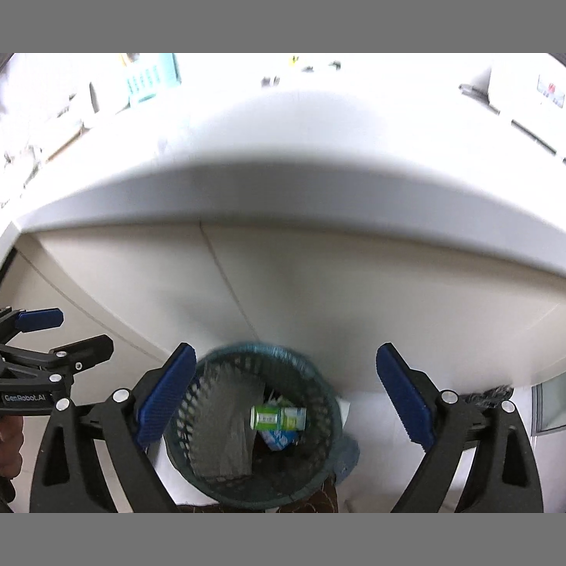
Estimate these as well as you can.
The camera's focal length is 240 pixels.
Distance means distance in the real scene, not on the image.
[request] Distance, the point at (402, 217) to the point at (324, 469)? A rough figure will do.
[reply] 13 inches
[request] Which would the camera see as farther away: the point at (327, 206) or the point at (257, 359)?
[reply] the point at (257, 359)
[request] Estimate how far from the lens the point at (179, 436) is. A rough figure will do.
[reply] 12 inches
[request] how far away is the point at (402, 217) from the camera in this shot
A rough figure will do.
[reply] 4 inches
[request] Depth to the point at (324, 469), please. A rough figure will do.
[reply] 10 inches
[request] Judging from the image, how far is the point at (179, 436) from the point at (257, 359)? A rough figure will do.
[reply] 8 inches
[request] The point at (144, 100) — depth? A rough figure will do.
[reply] 16 inches
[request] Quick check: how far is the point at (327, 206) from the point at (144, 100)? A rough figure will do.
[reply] 26 inches
